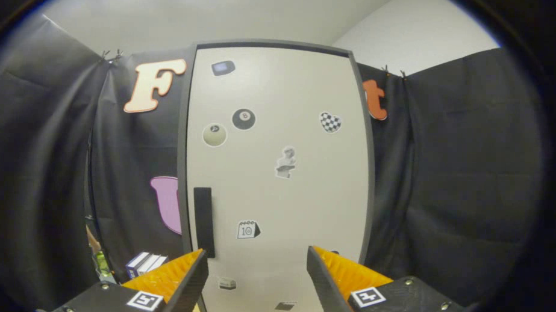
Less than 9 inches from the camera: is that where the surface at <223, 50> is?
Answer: no
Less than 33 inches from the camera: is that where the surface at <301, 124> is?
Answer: yes
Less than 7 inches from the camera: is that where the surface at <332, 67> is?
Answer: no
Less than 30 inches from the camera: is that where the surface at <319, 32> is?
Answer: no
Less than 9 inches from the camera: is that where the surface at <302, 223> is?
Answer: no
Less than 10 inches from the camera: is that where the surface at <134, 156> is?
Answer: no
